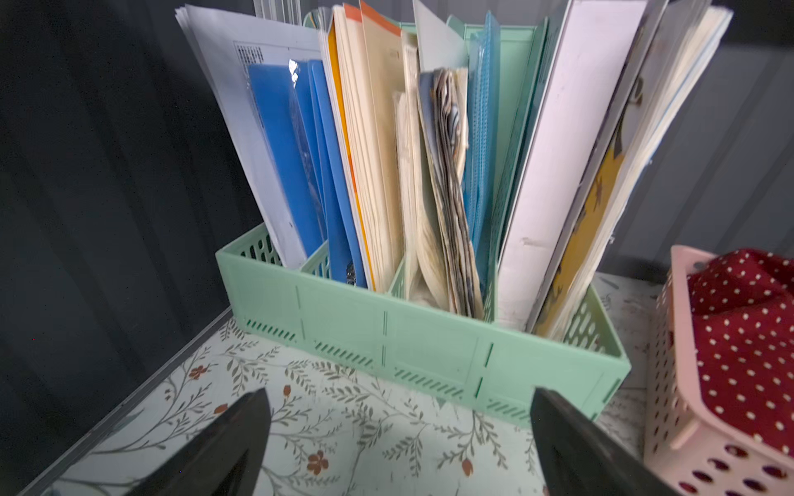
1. Which way is the perforated pink plastic basket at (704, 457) from the fingertips, left or right, and how far?
(1) 18.6 cm right (2) 18.6 cm left
(1)
2. How far forward is the perforated pink plastic basket, measured from the fingertips along where the gripper points?
(1) 5.9 cm (2) 3.3 cm
(2)
